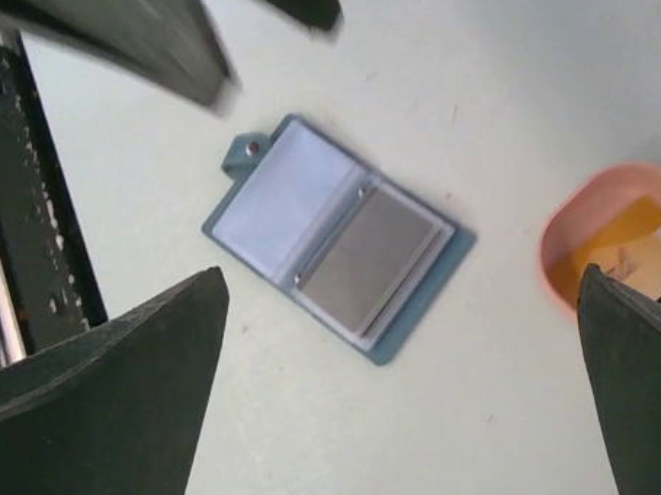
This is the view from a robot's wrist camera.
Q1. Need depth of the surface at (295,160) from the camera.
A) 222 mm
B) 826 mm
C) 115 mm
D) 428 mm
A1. D

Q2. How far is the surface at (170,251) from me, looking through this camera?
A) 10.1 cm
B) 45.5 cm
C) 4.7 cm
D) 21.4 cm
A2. B

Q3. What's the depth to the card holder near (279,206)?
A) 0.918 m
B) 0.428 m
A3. B

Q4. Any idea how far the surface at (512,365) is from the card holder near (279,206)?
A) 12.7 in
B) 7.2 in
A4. B

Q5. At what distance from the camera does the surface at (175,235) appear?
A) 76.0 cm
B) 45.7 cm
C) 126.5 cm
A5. B

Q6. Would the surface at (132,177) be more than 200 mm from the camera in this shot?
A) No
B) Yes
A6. B

